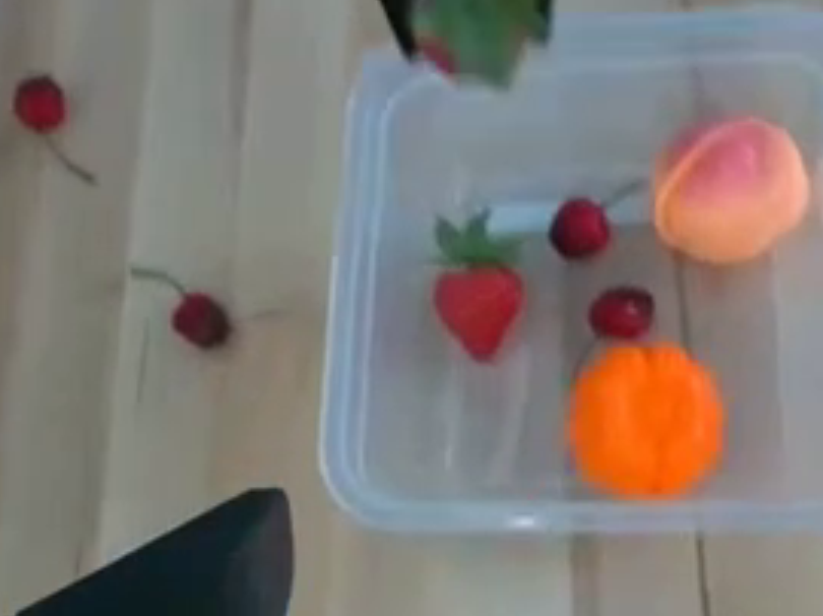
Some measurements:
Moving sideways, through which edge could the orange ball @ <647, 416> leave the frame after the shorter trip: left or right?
right
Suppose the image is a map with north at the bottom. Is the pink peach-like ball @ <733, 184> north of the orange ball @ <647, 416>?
no
